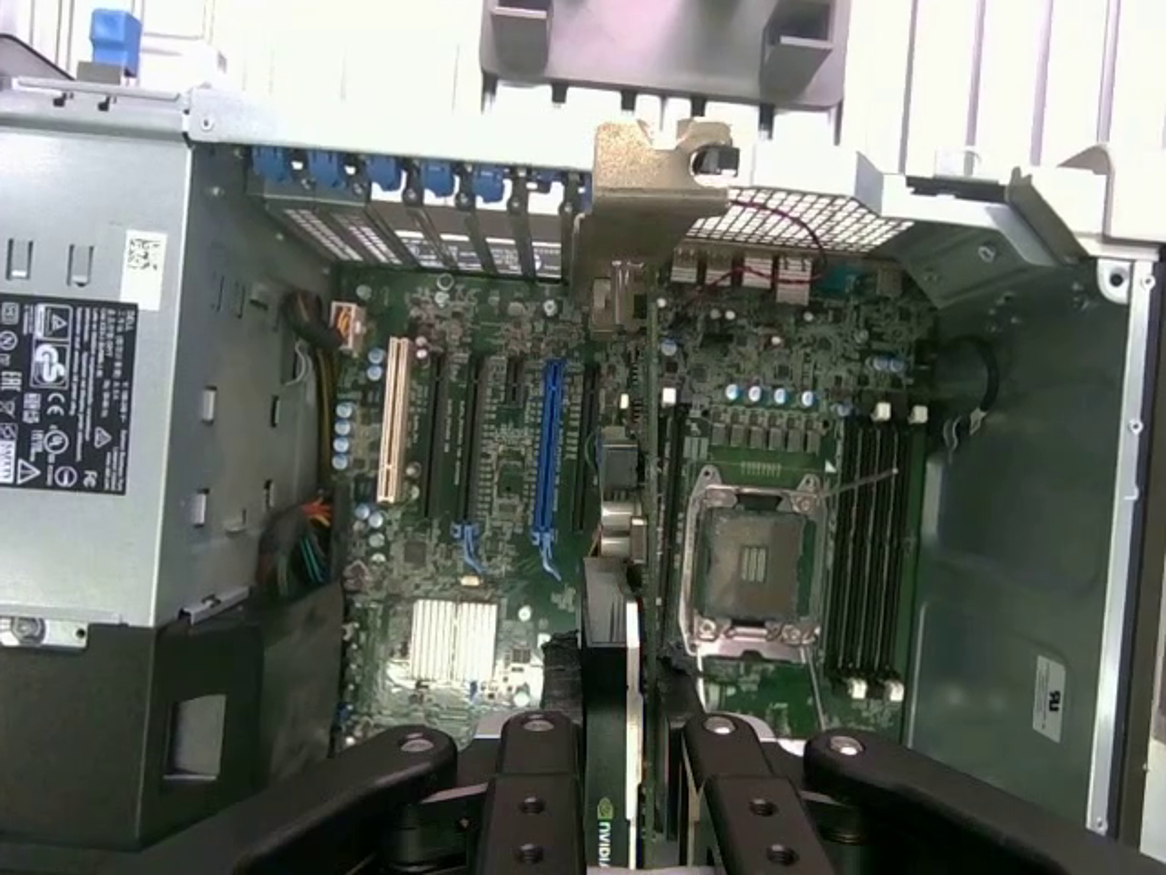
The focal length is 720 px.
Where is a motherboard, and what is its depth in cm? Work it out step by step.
Location: (731, 447)
Endpoints: (336, 506), (921, 499)
Size in pixels = √((921 − 336)² + (506 − 499)²) = 585 px
Real size ≈ 31.4 cm
Depth = focal length × real size ÷ size in pixels = 720 × 31.4 ÷ 585 = 38.6 cm
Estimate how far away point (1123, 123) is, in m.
0.42
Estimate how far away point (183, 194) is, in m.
0.24
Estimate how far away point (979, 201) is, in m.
0.26
